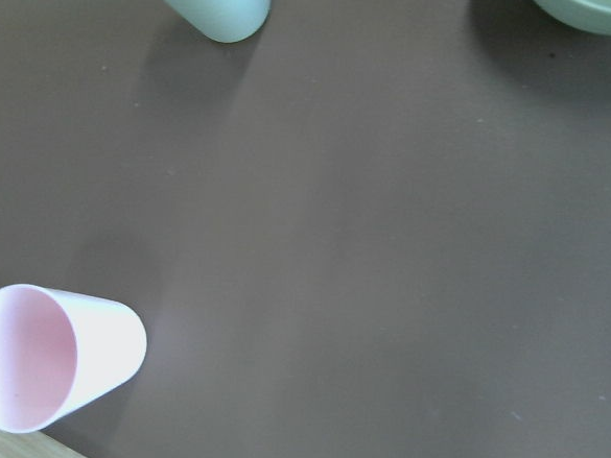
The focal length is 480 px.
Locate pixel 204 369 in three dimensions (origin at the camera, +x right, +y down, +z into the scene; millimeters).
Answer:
(-67, 93, 317)

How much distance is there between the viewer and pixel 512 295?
0.283m

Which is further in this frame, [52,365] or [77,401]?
[52,365]

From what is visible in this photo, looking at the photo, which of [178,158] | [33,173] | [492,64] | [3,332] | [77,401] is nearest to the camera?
[77,401]

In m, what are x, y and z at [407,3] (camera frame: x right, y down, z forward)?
(0.067, -0.149, 0.318)

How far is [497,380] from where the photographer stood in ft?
0.917

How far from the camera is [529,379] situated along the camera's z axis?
0.276 m

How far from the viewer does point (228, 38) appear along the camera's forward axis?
0.333 metres

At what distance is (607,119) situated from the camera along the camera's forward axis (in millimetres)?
284

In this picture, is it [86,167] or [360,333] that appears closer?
[360,333]

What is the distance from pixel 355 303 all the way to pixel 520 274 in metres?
0.099

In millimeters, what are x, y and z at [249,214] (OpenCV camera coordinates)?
(-38, -10, 323)

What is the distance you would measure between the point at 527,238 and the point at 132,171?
0.876 feet

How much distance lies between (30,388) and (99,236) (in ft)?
0.359

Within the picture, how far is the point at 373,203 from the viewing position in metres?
0.307

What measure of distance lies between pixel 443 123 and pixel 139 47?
0.744 feet

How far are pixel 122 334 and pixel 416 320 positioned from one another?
18.1 centimetres

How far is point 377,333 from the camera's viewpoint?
0.297 meters

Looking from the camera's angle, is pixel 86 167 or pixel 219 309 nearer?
pixel 219 309

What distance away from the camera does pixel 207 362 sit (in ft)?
1.039

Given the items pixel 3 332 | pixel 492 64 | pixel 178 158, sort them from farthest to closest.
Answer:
pixel 178 158, pixel 492 64, pixel 3 332

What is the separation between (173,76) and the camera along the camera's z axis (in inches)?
13.70
